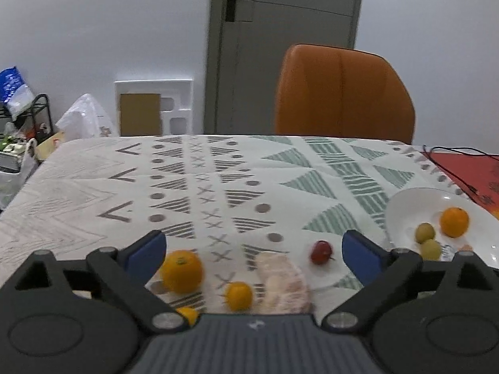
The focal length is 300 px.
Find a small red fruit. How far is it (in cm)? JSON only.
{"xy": [321, 252], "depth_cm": 28.1}
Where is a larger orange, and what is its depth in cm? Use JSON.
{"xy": [182, 271], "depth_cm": 23.1}
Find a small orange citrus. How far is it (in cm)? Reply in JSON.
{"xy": [239, 295], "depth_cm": 22.9}
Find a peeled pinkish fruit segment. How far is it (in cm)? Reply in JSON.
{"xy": [283, 282], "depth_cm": 24.7}
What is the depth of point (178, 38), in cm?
150.0
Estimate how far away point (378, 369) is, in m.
0.042
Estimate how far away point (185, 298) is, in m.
0.238
